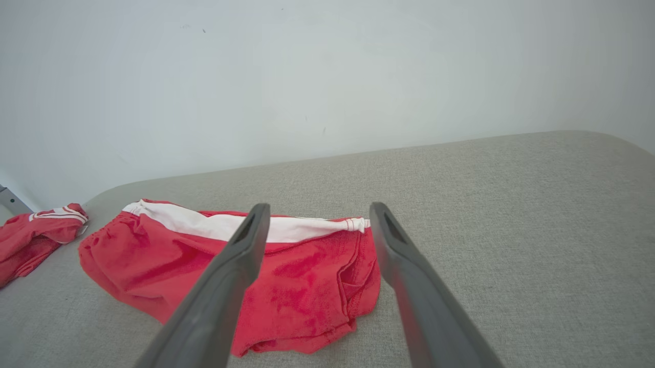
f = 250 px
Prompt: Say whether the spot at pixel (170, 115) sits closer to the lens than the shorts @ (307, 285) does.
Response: nope

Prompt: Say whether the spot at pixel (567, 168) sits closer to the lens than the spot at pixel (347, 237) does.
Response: nope

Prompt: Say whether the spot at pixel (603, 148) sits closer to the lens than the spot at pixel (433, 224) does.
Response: nope

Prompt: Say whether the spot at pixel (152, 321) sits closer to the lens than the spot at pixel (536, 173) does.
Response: yep

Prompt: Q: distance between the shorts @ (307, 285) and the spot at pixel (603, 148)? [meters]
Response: 0.434 meters

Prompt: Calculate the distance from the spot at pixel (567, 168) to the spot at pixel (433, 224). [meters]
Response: 0.198 meters

